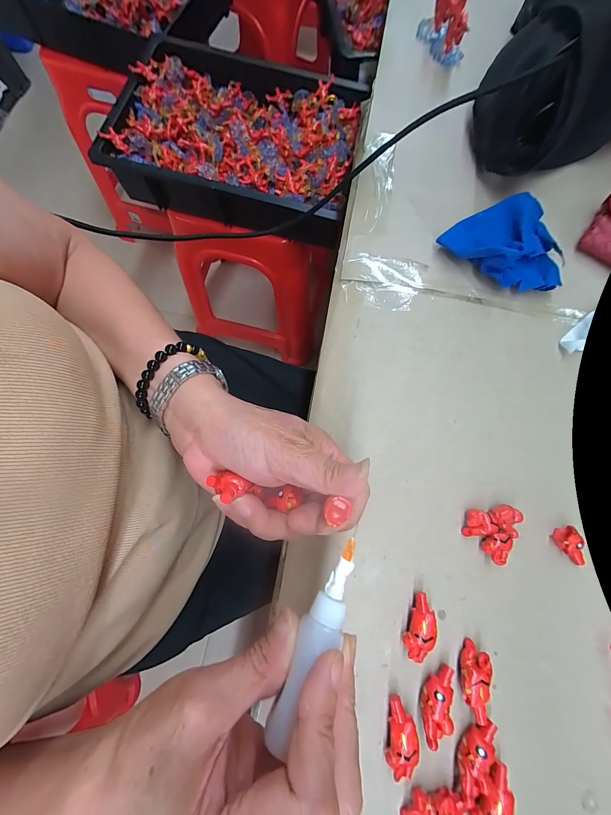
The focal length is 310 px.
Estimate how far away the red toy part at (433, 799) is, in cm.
18.4
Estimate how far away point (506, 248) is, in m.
0.259
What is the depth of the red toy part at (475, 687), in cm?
20.4
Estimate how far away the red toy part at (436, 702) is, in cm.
19.8
